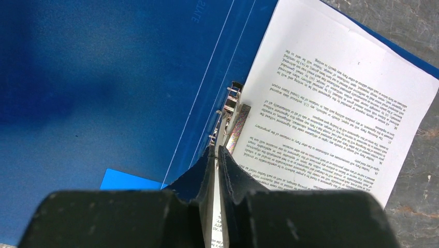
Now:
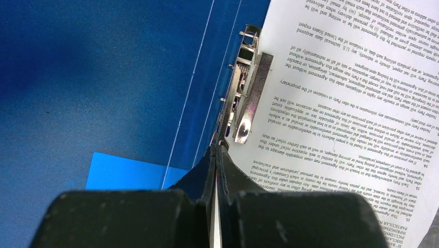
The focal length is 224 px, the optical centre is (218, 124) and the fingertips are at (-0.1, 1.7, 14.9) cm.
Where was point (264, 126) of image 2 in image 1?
[241, 158]
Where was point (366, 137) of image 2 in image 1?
[319, 172]
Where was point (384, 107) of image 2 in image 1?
[335, 149]
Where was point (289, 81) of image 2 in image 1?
[262, 125]
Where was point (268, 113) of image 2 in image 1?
[244, 149]
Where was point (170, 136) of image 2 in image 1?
[167, 160]
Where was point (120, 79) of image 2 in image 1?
[134, 115]
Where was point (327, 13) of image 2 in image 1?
[293, 78]
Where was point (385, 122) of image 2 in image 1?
[335, 161]
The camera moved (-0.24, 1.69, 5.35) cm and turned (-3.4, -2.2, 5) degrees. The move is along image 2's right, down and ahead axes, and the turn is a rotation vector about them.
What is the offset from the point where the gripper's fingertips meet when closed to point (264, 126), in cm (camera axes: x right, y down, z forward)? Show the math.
Match in image 1: (241, 158)
Lens distortion: small
With the camera's turn undone = (241, 158) rotated by (3.4, 2.2, -5) degrees = (252, 142)
Disparity in y = 142 - 126 = 16 px
Pixels from centre = 142 - 124 = 18 px
Depth = (focal length * move down - pixels from centre * move ahead) / disparity = (224 * 1.69 - 18 * 5.35) / 16 = (378.56 - 96.3) / 16 = 282.26 / 16 = 17.6 cm
Right of the camera = (x - centre x) * depth / focal length = (264 - 218) * 17.6 / 224 = 3.6 cm
Down from the camera = (y - centre y) * depth / focal length = (126 - 124) * 17.6 / 224 = 0.2 cm
Offset = (right, down, depth) - fingertips = (3.6, 0.2, 17.6) - (-0.1, 1.7, 14.9) = (3.7, -1.5, 2.7) cm
If I closed now, would that point be between the fingertips? no
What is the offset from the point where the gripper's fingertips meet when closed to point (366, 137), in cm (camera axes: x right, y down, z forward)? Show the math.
Match in image 1: (319, 172)
Lens distortion: small
With the camera's turn undone = (319, 172) rotated by (3.4, 2.2, -5) degrees = (332, 150)
Disparity in x = 332 - 366 = -34 px
Pixels from centre = 332 - 218 = 114 px
Depth = (focal length * move right - pixels from centre * move ahead) / disparity = (224 * (-0.24) - 114 * 5.35) / (-34) = (-53.76 - 609.9) / (-34) = -663.66 / (-34) = 19.5 cm
Right of the camera = (x - centre x) * depth / focal length = (366 - 218) * 19.5 / 224 = 12.9 cm
Down from the camera = (y - centre y) * depth / focal length = (137 - 124) * 19.5 / 224 = 1.1 cm
Offset = (right, down, depth) - fingertips = (12.9, 1.1, 19.5) - (-0.1, 1.7, 14.9) = (13.0, -0.6, 4.6) cm
If I closed now, would that point be between the fingertips? no
